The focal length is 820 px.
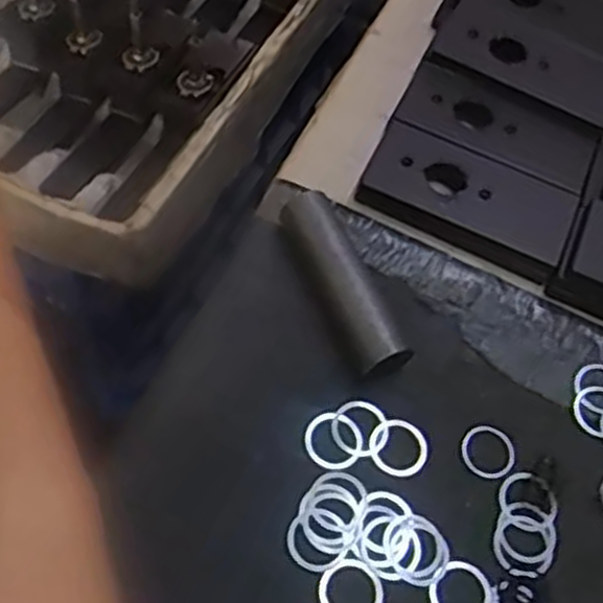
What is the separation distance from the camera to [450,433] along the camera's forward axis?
370 mm

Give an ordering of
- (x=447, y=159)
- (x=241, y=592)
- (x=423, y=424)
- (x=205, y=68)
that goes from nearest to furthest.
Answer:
1. (x=241, y=592)
2. (x=423, y=424)
3. (x=447, y=159)
4. (x=205, y=68)

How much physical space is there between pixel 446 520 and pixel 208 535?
0.100m

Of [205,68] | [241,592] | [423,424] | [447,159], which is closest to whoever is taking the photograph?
[241,592]

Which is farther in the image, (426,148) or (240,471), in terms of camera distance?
(426,148)

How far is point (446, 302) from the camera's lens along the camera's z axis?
40.2cm

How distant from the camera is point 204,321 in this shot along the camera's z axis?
15.17 inches

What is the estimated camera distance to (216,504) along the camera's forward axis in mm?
347

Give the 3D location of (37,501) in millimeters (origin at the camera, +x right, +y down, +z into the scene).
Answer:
(-80, 60, 248)

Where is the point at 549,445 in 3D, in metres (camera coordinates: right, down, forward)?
(0.111, 0.065, 0.371)

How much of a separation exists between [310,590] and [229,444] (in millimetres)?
69

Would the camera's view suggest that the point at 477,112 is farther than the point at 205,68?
No

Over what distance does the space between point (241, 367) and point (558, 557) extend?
0.519ft

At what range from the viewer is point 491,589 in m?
0.340

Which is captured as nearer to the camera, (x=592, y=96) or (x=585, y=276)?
(x=585, y=276)

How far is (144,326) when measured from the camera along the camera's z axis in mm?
865

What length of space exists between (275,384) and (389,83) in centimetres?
20.0

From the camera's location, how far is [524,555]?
0.348 metres

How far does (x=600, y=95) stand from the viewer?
448mm

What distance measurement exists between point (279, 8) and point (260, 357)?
0.447 m

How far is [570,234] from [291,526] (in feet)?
0.643

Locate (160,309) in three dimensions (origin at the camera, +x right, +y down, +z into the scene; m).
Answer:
(-0.151, 0.009, 0.875)

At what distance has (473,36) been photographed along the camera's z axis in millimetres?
459
